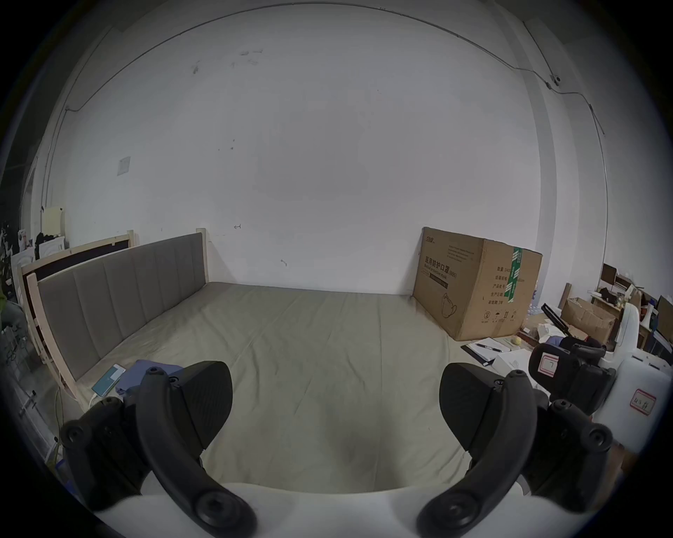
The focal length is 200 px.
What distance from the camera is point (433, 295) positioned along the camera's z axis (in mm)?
1096

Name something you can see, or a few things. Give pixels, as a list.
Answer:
- phone (108, 380)

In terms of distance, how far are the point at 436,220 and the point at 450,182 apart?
1.022 ft

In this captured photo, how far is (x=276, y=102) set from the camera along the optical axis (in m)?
0.997

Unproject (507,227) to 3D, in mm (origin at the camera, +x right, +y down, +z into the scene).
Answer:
(1476, -368, 1288)

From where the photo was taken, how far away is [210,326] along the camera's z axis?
0.737 metres

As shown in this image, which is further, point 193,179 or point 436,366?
point 193,179

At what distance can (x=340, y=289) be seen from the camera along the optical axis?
135.7cm

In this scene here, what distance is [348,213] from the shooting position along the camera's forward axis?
1234 millimetres

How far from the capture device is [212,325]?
0.748 meters

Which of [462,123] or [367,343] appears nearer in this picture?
[367,343]

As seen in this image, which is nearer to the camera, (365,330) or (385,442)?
(385,442)

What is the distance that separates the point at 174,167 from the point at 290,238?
1117 mm

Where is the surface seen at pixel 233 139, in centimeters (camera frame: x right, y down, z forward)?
(-70.3, -88.4, 104.8)

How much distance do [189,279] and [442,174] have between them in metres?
1.814

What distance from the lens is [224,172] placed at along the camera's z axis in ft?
3.624

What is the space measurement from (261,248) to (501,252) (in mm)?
1367

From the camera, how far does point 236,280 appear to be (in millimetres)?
1301
